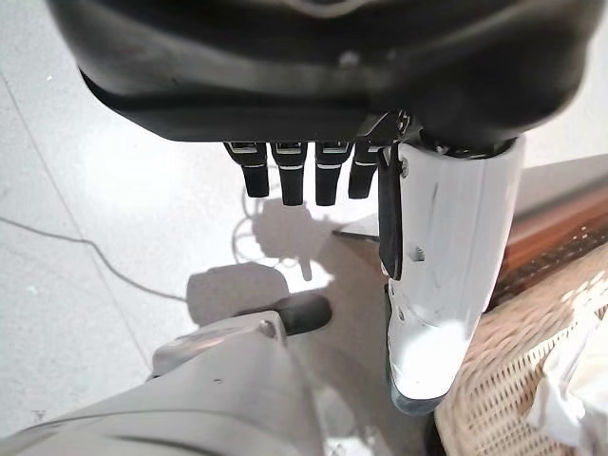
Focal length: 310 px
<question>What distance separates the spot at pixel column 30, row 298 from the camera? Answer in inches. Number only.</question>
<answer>21.3</answer>
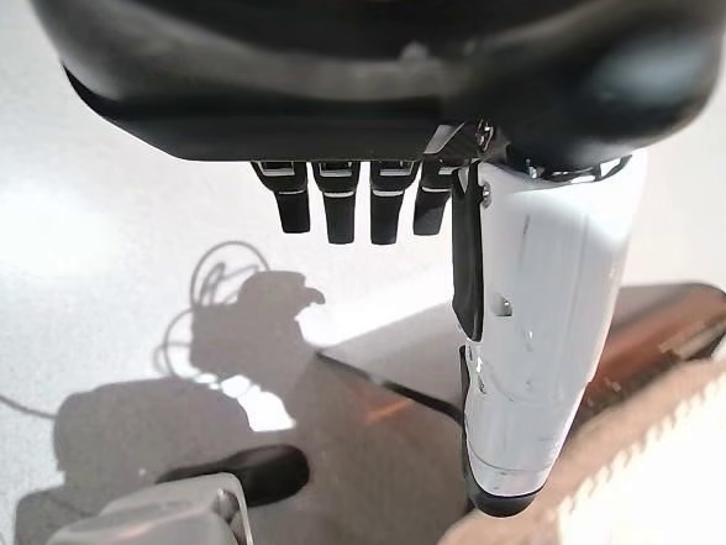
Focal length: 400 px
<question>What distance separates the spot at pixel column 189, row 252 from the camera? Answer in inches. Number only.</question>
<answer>22.5</answer>
